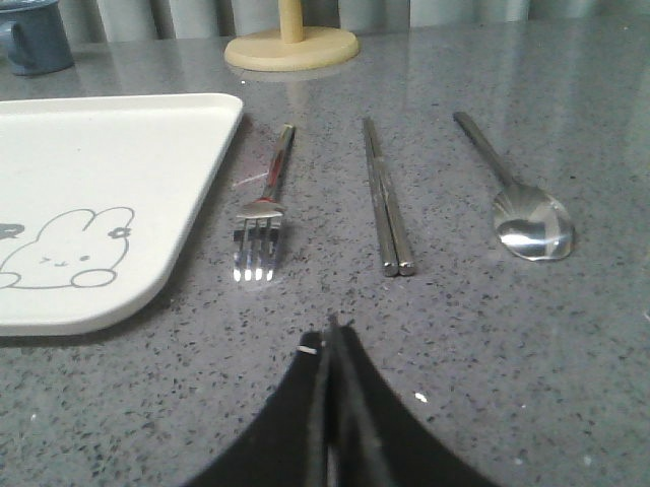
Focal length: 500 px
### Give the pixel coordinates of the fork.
(266, 209)

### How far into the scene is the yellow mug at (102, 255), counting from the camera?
I can't answer that: there isn't a yellow mug in the photo.

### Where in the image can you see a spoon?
(518, 202)

